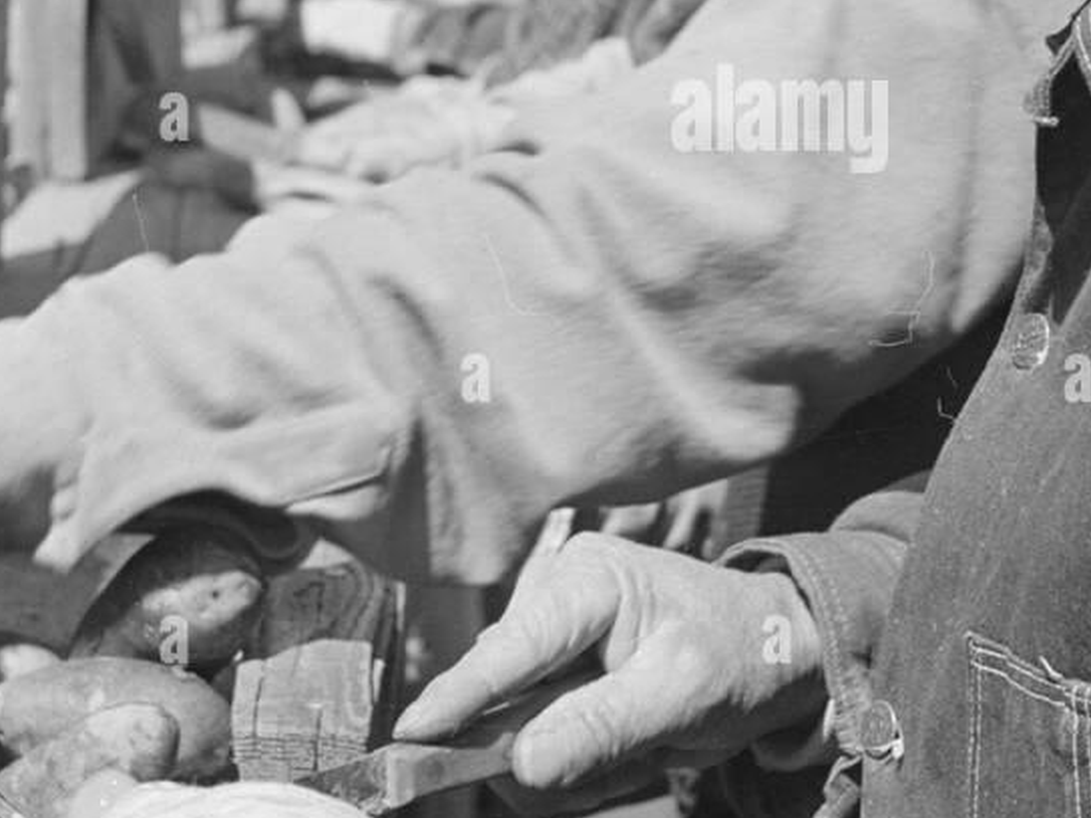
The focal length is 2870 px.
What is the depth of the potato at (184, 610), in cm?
248.2
